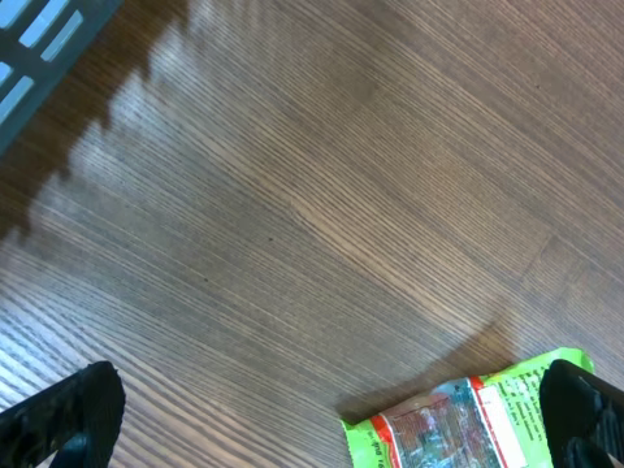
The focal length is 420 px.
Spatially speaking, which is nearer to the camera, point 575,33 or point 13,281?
point 13,281

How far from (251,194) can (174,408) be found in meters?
0.140

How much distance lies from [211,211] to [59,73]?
10.7cm

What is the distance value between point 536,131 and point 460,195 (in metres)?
0.073

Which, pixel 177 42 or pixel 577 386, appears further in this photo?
pixel 177 42

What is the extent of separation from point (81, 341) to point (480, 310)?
25.6 cm

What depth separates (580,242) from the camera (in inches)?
11.70

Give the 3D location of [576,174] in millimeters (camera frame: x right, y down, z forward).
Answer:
(192, -43, 294)

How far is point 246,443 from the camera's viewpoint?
0.270m

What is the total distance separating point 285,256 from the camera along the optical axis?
26.8cm

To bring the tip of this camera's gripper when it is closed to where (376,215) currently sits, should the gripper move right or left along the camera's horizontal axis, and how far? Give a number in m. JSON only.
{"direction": "right", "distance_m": 0.038}

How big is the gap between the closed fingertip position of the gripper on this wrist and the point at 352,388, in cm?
19.6

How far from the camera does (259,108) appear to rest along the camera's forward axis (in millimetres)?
262

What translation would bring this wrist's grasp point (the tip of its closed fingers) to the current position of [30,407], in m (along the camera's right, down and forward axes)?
(-0.052, -0.004, -0.021)

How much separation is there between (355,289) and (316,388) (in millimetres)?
69

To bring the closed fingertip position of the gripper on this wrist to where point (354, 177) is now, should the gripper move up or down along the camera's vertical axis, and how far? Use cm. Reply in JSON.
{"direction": "up", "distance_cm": 7.0}

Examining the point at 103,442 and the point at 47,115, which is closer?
the point at 103,442

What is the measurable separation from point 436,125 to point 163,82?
0.569ft

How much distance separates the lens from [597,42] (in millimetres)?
292

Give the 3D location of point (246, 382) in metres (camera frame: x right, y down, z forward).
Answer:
(-0.041, 0.094, 0.268)

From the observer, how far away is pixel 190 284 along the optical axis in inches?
10.28

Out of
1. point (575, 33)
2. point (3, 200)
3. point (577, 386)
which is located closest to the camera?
point (577, 386)

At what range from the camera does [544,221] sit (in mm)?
292

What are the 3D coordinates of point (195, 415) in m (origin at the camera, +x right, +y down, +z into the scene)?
(-0.072, 0.113, 0.265)

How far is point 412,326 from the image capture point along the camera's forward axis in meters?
0.282

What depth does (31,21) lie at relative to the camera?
0.557 ft

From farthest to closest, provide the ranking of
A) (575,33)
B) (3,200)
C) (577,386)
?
(575,33), (3,200), (577,386)
